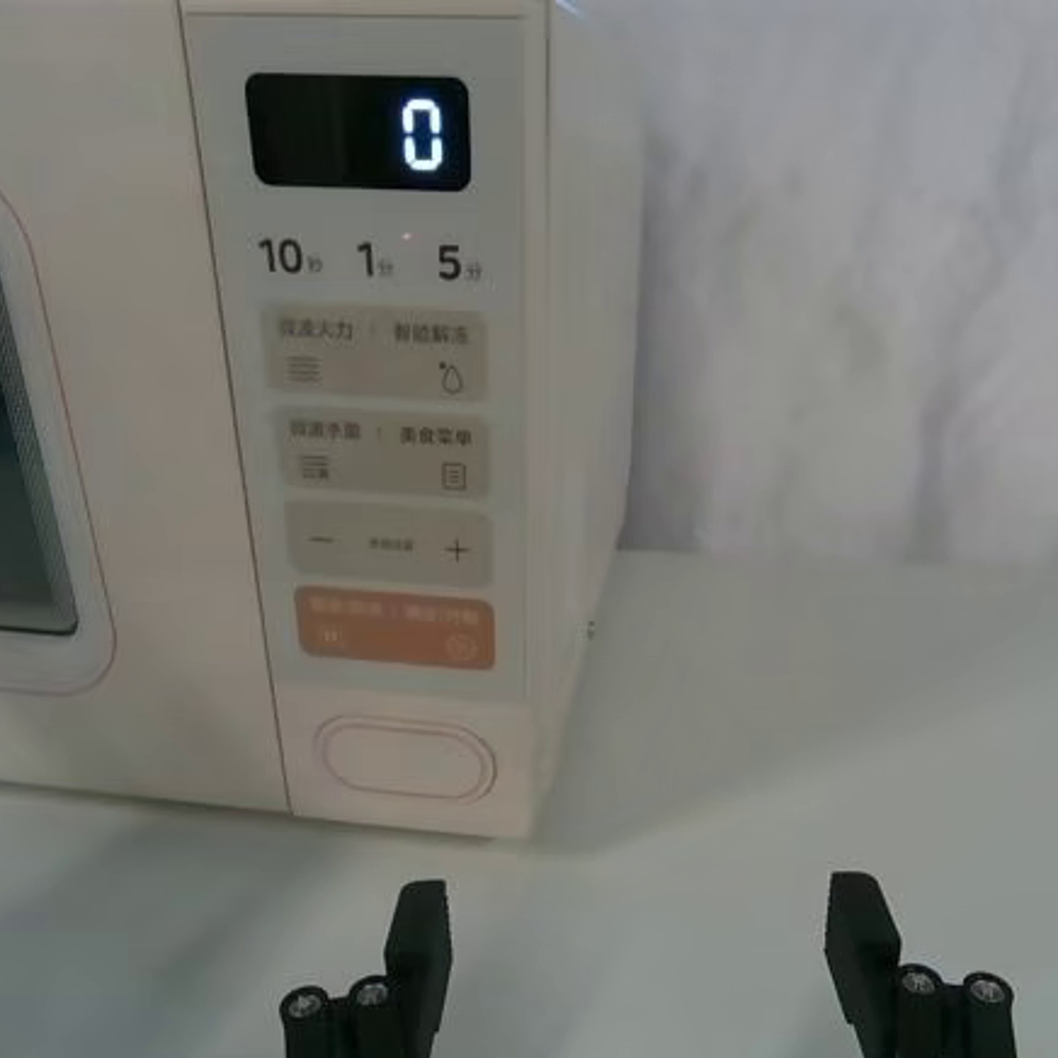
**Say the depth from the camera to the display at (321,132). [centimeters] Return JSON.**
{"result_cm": 21.8}

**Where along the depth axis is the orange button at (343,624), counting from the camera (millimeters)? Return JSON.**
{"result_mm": 276}

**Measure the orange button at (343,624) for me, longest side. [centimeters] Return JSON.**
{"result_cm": 5.7}

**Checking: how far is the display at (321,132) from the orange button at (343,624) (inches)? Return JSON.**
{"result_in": 5.1}

